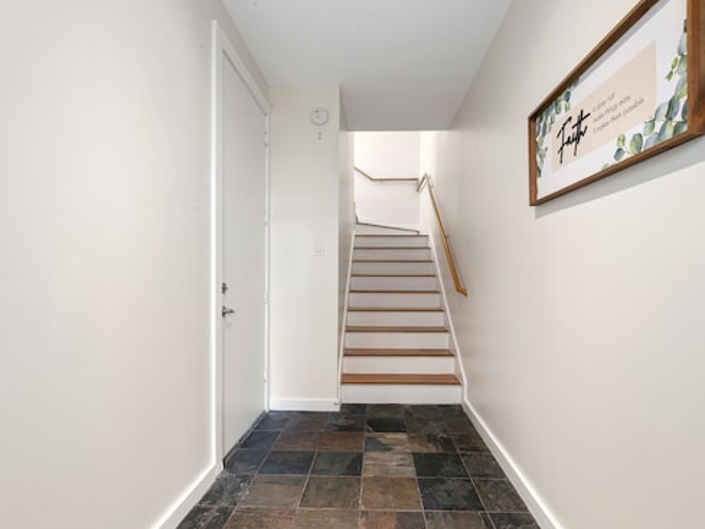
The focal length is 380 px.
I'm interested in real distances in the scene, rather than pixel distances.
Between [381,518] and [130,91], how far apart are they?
1.84m

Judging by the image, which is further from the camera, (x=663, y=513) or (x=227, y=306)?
(x=227, y=306)

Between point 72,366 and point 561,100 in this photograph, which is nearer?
point 72,366

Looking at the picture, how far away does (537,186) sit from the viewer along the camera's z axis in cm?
155

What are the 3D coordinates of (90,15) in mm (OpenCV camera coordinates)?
(-724, -690, 1084)

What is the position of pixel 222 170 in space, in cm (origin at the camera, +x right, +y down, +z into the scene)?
(-66, -48, 197)

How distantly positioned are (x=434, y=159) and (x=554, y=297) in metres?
3.42

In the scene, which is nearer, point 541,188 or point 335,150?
point 541,188

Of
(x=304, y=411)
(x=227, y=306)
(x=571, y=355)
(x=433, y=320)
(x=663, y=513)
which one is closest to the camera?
(x=663, y=513)

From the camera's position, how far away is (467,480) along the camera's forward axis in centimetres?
184

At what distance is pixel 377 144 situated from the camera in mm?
6313

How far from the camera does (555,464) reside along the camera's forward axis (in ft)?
4.61

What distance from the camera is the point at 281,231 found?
9.23 ft

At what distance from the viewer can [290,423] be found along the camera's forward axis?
257cm

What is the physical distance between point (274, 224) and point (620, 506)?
95.0 inches

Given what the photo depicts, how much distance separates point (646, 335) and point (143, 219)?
1544 mm

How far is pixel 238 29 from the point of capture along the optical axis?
85.6 inches

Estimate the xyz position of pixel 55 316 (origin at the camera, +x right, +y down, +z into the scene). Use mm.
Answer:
(-739, 130, 975)

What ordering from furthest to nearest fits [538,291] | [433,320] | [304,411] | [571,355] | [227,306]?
[433,320]
[304,411]
[227,306]
[538,291]
[571,355]

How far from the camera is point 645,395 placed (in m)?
0.95

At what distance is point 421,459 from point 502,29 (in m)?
2.36

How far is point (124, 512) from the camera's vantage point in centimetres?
124

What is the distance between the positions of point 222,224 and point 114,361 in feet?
3.04
